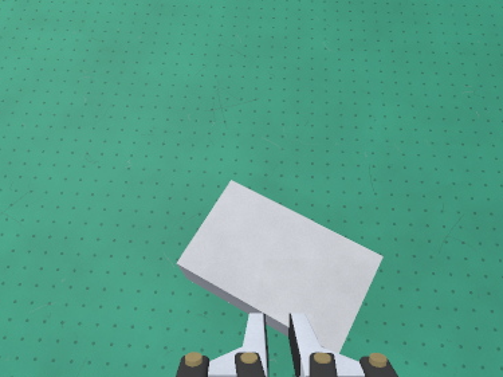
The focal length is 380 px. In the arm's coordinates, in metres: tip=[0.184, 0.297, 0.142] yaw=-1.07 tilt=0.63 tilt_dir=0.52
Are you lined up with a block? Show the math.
Block: pixel (279, 264)
Going straight down, the gripper lands at: (269, 343)
Error right in the image: about 0.004 m
Error up in the image: about 0.034 m
Image right, in the arm's axes = (cos(yaw), sin(yaw)) = (cos(-1.07), sin(-1.07)) = (0.480, -0.877)
Image up, in the arm's axes = (-sin(yaw), cos(yaw)) = (0.877, 0.480)
Move = error right * image right + error up * image up = 0.004 * (0.480, -0.877) + 0.034 * (0.877, 0.480) = (0.032, 0.013) m
New position = tip + move = (0.184, 0.297) + (0.032, 0.013) = (0.216, 0.310) m
Length of the move = sqrt(0.032^2 + 0.013^2) = 0.035 m
Lined up (within 0.02 m)? 0.035 >= 0.02, so no
